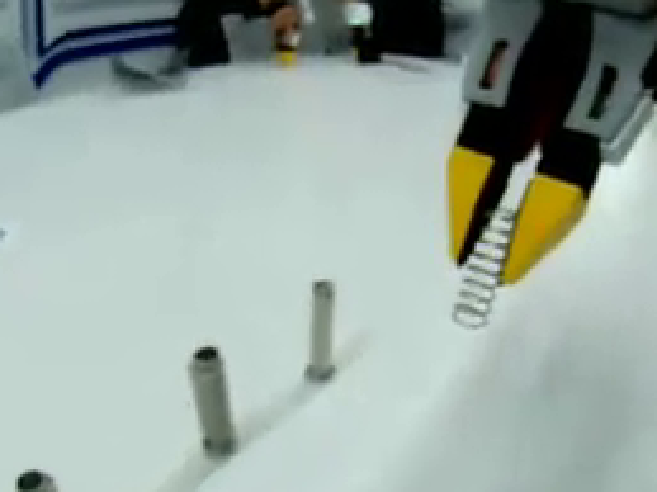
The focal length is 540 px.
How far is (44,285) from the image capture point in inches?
14.22

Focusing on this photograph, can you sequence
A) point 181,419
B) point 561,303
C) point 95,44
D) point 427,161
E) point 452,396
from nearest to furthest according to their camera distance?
point 181,419 → point 452,396 → point 561,303 → point 427,161 → point 95,44

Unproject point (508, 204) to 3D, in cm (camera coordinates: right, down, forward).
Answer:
(19.2, -4.7, 55.5)

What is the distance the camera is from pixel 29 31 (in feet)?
6.115

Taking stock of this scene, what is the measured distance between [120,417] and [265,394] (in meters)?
0.078

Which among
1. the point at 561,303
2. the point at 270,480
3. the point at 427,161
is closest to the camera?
the point at 270,480

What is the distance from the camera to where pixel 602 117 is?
187mm

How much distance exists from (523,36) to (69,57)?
235.5cm

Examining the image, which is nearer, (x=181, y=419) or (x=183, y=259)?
(x=181, y=419)

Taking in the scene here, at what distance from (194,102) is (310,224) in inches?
22.05

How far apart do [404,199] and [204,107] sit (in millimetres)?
487

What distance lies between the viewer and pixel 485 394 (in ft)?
0.932

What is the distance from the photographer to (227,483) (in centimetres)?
22.2

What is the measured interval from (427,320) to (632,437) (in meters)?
0.152

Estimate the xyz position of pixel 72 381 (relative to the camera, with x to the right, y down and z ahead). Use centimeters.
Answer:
(-14.6, 7.4, 27.3)

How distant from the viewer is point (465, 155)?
215mm

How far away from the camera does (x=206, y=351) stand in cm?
22.0

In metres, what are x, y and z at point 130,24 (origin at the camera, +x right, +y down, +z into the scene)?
(-0.935, -1.061, 2.278)

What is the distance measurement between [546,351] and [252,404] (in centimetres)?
18.9

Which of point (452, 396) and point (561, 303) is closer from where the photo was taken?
point (452, 396)

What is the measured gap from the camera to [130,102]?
3.051 ft

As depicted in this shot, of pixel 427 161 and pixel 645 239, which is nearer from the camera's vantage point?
pixel 645 239

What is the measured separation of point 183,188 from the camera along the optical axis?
0.538 m
